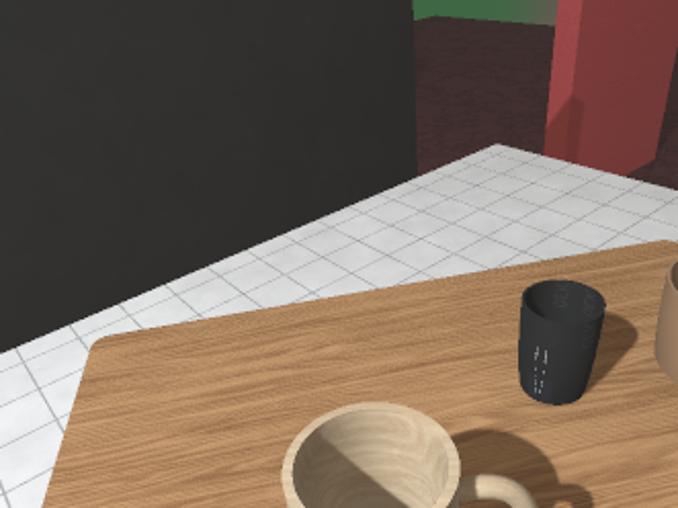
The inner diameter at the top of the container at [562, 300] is 4.7 cm.
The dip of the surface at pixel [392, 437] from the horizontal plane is 89°.
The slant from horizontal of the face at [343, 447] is 89°.
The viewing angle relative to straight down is 61°.
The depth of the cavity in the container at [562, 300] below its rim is 6.5 cm.
